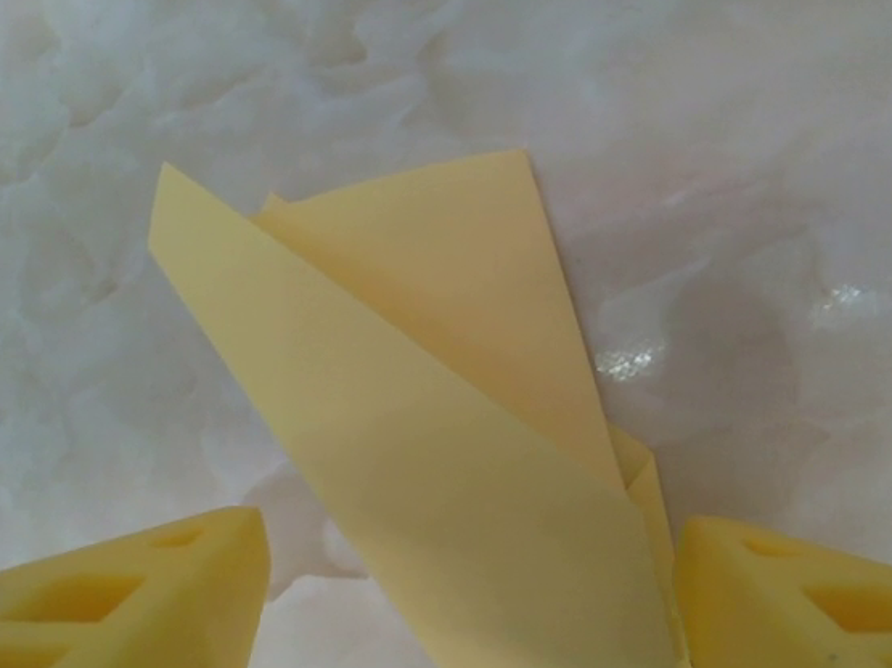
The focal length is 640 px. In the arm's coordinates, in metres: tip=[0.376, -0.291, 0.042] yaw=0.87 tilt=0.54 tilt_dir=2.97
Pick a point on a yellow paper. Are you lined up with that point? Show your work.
Yellow paper: pixel (447, 403)
Spot straight below the gripper: (505, 505)
Offset right in the image ≈ -0.011 m
Offset up in the image ≈ 0.018 m
Image right, in the arm's axes = (cos(yaw), sin(yaw)) = (cos(0.87), sin(0.87)) = (0.645, 0.764)
Image up, in the arm's axes = (-sin(yaw), cos(yaw)) = (-0.764, 0.645)
Move = offset right * image right + offset up * image up = -0.011 * (0.645, 0.764) + 0.018 * (-0.764, 0.645) = (-0.021, 0.003) m
New position = tip + move = (0.376, -0.291) + (-0.021, 0.003) = (0.355, -0.288) m
Distance to move = sqrt((-0.021)^2 + 0.003^2) = 0.021 m
Lined up (within 0.02 m)? 0.021 >= 0.02, so no
